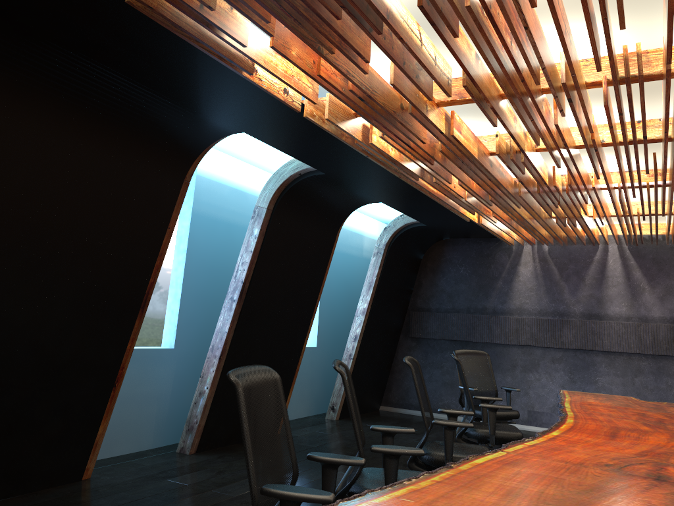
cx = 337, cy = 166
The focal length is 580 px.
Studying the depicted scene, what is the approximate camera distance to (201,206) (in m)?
7.29

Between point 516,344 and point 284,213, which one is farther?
point 516,344

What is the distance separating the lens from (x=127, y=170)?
4788 millimetres

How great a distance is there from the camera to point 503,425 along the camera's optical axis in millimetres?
5693

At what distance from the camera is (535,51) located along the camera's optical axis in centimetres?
308

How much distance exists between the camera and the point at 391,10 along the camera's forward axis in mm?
2930

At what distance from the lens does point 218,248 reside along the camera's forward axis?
7.52 metres

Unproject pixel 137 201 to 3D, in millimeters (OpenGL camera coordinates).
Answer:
(-1707, -304, -4931)

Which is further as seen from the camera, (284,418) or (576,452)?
(576,452)

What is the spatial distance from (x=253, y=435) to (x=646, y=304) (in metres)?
8.18

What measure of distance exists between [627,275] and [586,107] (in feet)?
20.9

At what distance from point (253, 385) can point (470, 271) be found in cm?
810

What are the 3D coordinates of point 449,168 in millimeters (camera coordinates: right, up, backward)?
(1072, -19, -5482)

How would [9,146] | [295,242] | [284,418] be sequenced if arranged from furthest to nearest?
[295,242] > [9,146] > [284,418]

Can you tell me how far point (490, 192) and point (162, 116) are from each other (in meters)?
3.55

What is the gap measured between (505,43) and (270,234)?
4197 mm

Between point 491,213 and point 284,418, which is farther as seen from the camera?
point 491,213

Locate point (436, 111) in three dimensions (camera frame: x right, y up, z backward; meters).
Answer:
(0.74, 0.41, -4.33)

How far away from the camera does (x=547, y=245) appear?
957 centimetres

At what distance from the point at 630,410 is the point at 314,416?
5074 millimetres

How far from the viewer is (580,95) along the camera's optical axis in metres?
3.58

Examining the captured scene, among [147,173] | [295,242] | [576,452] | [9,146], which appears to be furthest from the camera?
[295,242]

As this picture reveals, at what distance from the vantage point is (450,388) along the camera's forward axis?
32.3ft
